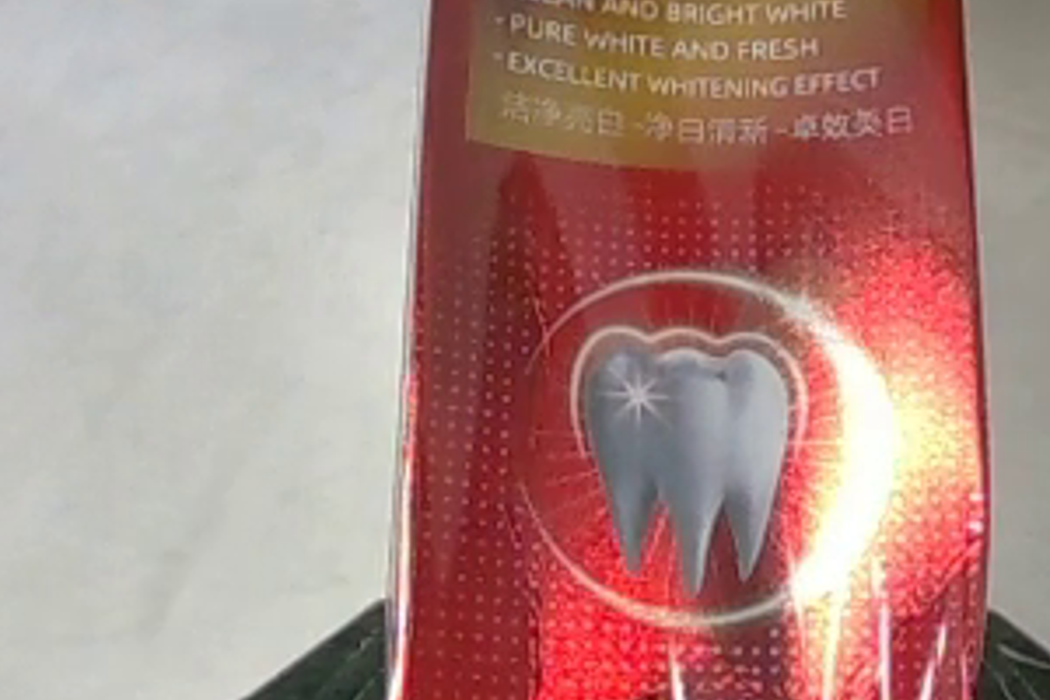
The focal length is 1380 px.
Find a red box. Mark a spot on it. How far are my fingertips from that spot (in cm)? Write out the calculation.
Where the fingertips would meet: pixel (662, 600), depth ~ 14.9 cm
Red box: pixel (691, 554), depth ~ 12.5 cm
Forward = object depth - fingertip depth = 12.5 - 14.9 = -2.4 cm
Right of the fingertips ~ 0.3 cm
Down from the fingertips ~ -0.7 cm
Distance = sqrt(forward**2 + right**2 + down**2) = sqrt((-2.4)**2 + 0.3**2 + (-0.7)**2) = 2.5 cm
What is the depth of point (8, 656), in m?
0.377
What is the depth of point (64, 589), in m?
0.378
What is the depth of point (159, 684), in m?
0.369
